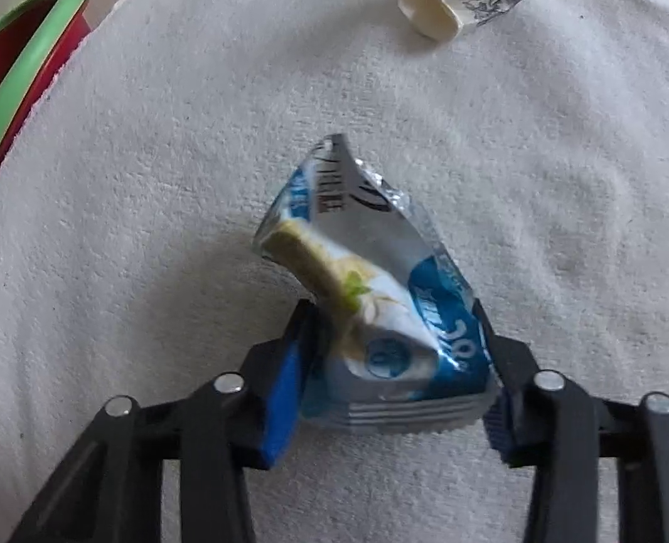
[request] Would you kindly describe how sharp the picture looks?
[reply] The picture is somewhat soft and blurry, especially in the printed details.
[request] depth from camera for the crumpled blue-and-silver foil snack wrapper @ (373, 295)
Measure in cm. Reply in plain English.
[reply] That's 9.3 centimeters.
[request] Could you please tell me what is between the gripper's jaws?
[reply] A crumpled, shiny packet with blue and white printing is between the jaws.
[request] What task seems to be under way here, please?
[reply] The gripper seems to be picking up or handling an item on a cloth-covered surface.
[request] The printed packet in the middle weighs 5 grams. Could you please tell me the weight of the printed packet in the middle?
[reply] The printed packet in the middle weighs 5 grams.
